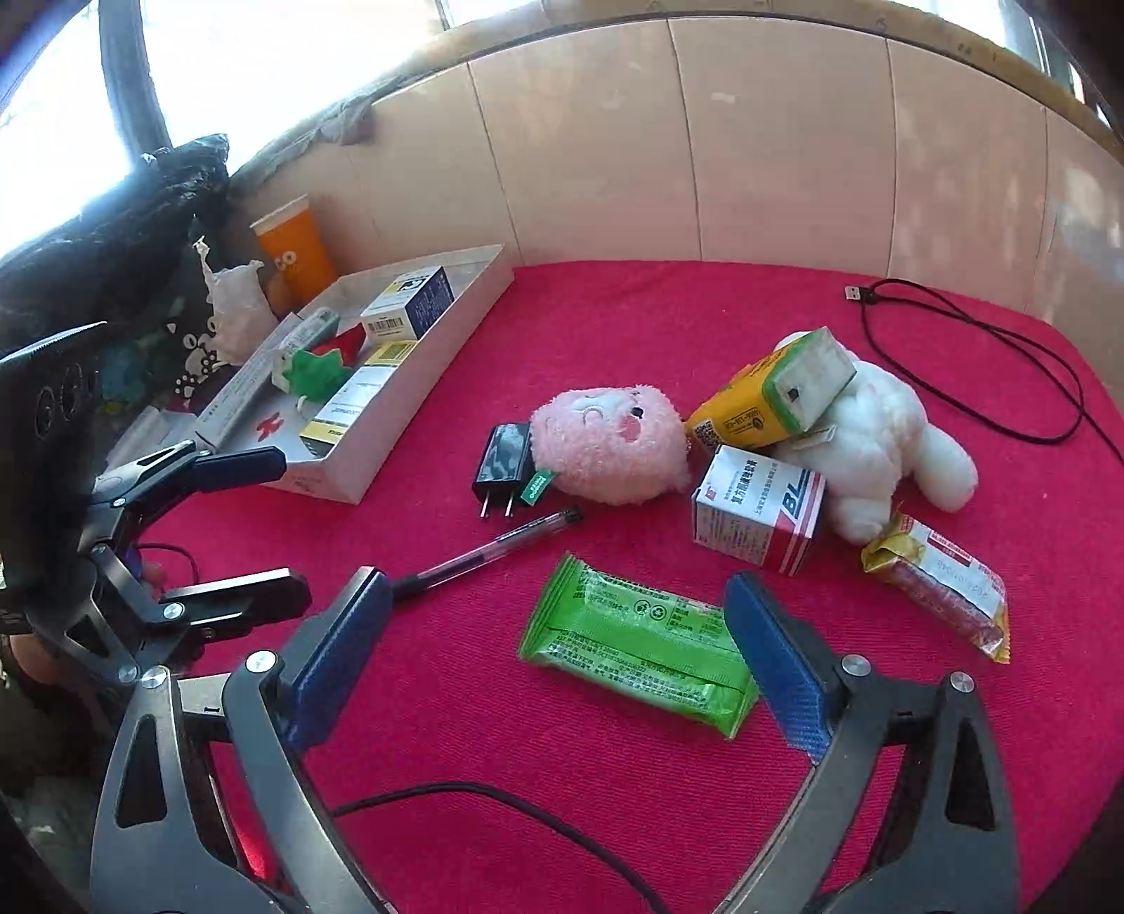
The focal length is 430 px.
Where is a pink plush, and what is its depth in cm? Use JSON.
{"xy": [605, 443], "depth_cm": 18.2}
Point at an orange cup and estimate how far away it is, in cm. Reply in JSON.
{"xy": [296, 246], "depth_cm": 43.5}
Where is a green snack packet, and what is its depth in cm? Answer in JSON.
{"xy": [633, 647], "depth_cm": 14.5}
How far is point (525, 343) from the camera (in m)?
0.33
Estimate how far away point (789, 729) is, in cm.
6.7
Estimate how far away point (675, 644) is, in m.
0.14
